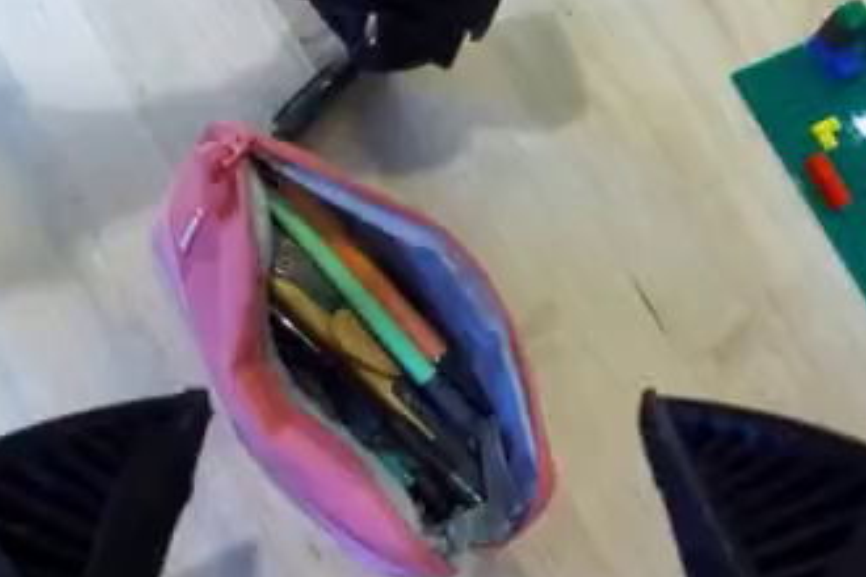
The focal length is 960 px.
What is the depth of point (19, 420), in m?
0.433
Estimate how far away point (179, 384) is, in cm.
44.9
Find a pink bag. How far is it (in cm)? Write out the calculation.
Position in the image: (213, 239)
Opposite edges: (223, 126), (480, 547)
Size in pixels = sqrt((480 - 223)**2 + (547 - 126)**2) = 493 px
Actual size ~ 21.0 cm
Depth = focal length * actual size / size in pixels = 960 * 21.0 / 493 = 40.9 cm
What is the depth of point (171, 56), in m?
0.491
